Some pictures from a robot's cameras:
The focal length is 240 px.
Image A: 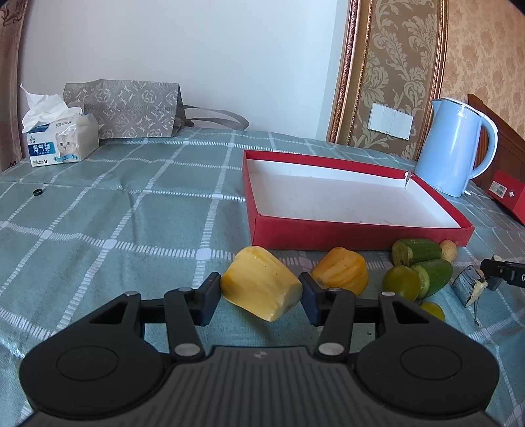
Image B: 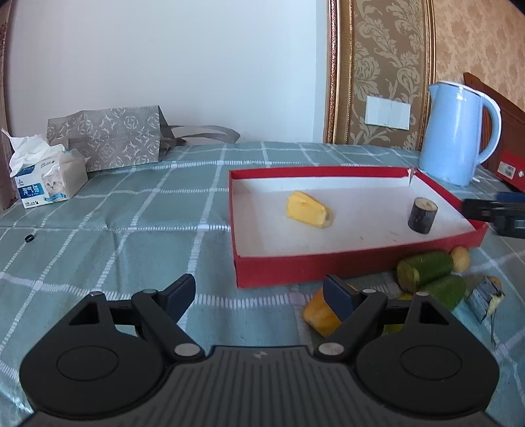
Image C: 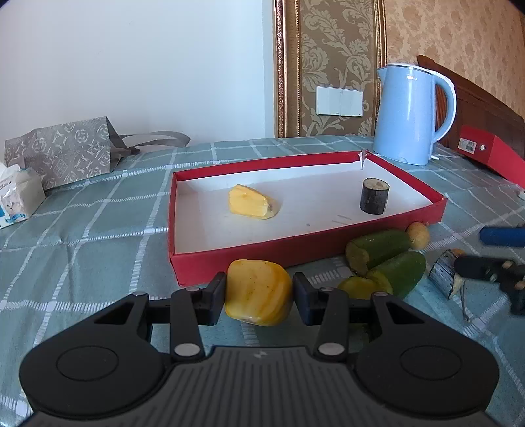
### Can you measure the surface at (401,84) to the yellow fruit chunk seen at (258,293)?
Approx. 21.6 in.

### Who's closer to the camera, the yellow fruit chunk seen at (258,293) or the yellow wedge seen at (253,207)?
The yellow fruit chunk.

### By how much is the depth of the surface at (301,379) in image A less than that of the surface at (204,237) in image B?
8.1 in.

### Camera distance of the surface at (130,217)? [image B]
Approx. 11.4 in.

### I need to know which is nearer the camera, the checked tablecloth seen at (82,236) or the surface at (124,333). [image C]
The surface at (124,333).

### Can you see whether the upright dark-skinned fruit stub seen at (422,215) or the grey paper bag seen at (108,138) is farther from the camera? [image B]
The grey paper bag.

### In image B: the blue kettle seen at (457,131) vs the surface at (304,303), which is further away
The blue kettle seen at (457,131).

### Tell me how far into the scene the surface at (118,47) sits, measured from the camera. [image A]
Approx. 22.4 in.

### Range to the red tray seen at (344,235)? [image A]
Approx. 8.5 in.

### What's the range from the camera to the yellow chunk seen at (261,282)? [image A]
Approx. 5.0 in.

